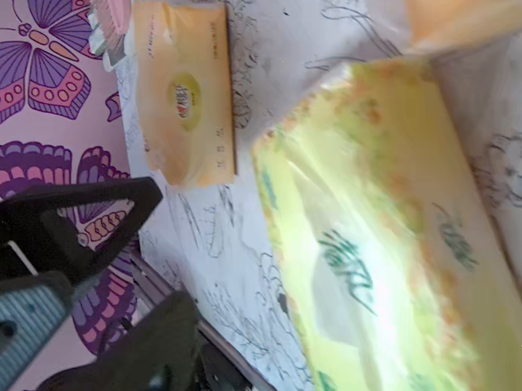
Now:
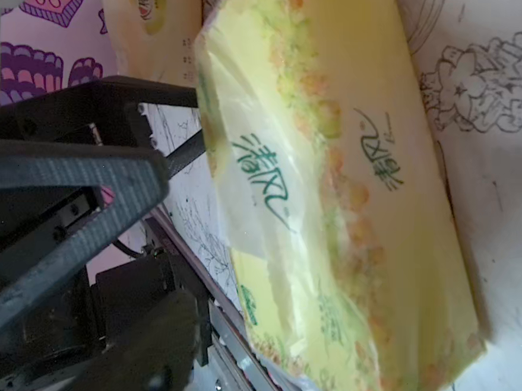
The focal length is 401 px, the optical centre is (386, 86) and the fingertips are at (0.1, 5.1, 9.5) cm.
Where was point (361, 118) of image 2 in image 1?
[437, 210]
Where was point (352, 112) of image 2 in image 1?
[430, 206]
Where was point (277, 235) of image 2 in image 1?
[363, 321]
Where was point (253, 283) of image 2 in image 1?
[336, 369]
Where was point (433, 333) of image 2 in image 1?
out of view
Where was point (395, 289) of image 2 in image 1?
[487, 361]
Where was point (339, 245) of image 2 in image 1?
[434, 326]
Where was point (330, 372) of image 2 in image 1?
out of view
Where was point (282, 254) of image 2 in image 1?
[370, 338]
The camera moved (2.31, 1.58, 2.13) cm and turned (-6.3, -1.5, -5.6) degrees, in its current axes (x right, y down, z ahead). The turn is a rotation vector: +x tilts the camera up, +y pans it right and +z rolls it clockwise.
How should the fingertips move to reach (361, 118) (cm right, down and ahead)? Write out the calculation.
Match in image 1: (437, 210)
Lens distortion: small
With the camera's turn undone = (437, 210) rotated by (6.3, 1.5, 5.6) degrees = (436, 168)
Shift in x = 436 - 361 = 75 px
Pixels from centre = 436 - 386 = 50 px
Depth = (focal length * move right - pixels from centre * move ahead) / shift = (401 * 2.31 - 50 * 2.13) / 75 = (926.31 - 106.5) / 75 = 819.81 / 75 = 10.9 cm
Right of the camera = (x - centre x) * depth / focal length = (361 - 386) * 10.9 / 401 = -0.7 cm
Down from the camera = (y - centre y) * depth / focal length = (118 - 86) * 10.9 / 401 = 0.9 cm
From the fingertips = (right, down, depth) - fingertips = (-0.7, 0.9, 10.9) - (0.1, 5.1, 9.5) = (-0.8, -4.2, 1.4) cm
Between the fingers? no
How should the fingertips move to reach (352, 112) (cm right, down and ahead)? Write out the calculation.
Match in image 1: (430, 206)
Lens distortion: small
With the camera's turn undone = (430, 206) rotated by (6.3, 1.5, 5.6) degrees = (430, 164)
Shift in x = 430 - 352 = 78 px
Pixels from centre = 430 - 386 = 44 px
Depth = (focal length * move right - pixels from centre * move ahead) / shift = (401 * 2.31 - 44 * 2.13) / 78 = (926.31 - 93.72) / 78 = 832.59 / 78 = 10.7 cm
Right of the camera = (x - centre x) * depth / focal length = (352 - 386) * 10.7 / 401 = -0.9 cm
Down from the camera = (y - centre y) * depth / focal length = (112 - 86) * 10.7 / 401 = 0.7 cm
From the fingertips = (right, down, depth) - fingertips = (-0.9, 0.7, 10.7) - (0.1, 5.1, 9.5) = (-1.0, -4.4, 1.2) cm
Between the fingers? no
